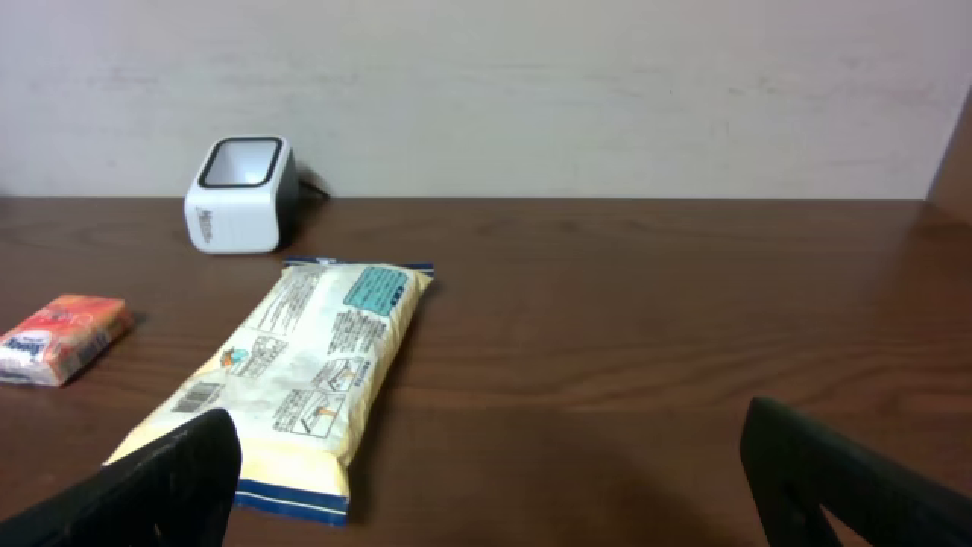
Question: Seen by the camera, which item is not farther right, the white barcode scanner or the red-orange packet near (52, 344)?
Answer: the red-orange packet

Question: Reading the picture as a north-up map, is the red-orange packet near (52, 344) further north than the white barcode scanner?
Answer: no

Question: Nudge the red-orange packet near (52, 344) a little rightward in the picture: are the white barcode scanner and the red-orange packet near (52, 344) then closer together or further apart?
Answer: closer together

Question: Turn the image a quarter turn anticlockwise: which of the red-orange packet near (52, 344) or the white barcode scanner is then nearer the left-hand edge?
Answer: the white barcode scanner

